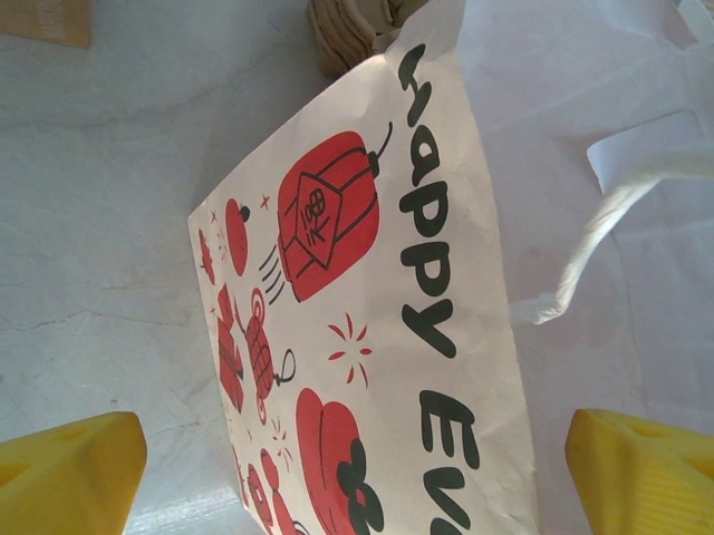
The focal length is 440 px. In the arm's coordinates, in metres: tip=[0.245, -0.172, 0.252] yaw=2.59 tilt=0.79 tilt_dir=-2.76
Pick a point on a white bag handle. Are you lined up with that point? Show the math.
White bag handle: at (690, 162)
Where the gripper would land if lowered straight down: (170, 369)
Offset right in the image: about 0.125 m
Offset up in the image: about 0.081 m
Image right, in the arm's axes = (cos(yaw), sin(yaw)) = (cos(2.59), sin(2.59)) = (-0.852, 0.524)
Image up, in the arm's axes = (-sin(yaw), cos(yaw)) = (-0.524, -0.852)
Move = offset right * image right + offset up * image up = 0.125 * (-0.852, 0.524) + 0.081 * (-0.524, -0.852) = (-0.149, -0.004) m
New position = tip + move = (0.245, -0.172) + (-0.149, -0.004) = (0.096, -0.176) m
Distance to move = sqrt((-0.149)^2 + (-0.004)^2) = 0.149 m
Lined up (within 0.02 m)? 0.149 >= 0.02, so no
